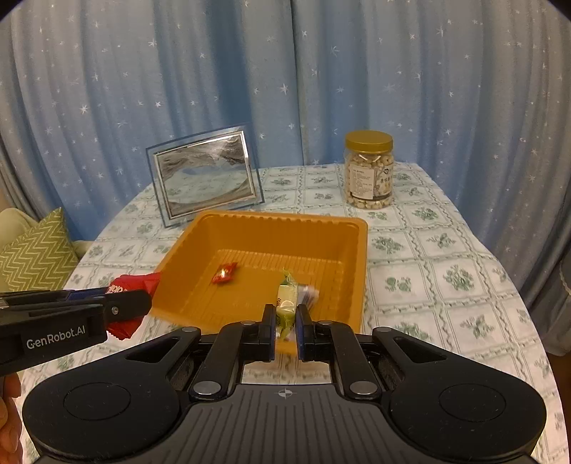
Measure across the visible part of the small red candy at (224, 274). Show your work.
True span ≈ 4.0 cm
Opposite edges: (218, 284), (232, 262)
Apparent span = sqrt((232 - 218)^2 + (284 - 262)^2) = 26 px
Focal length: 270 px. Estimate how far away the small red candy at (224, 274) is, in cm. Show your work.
Depth = focal length * true span / apparent span = 270 * 4.0 / 26 = 41.5 cm
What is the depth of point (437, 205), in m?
0.491
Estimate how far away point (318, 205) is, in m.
0.537
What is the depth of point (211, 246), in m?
0.438
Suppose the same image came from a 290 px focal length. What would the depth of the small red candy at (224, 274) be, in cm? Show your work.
Depth = focal length * true span / apparent span = 290 * 4.0 / 26 = 44.6 cm
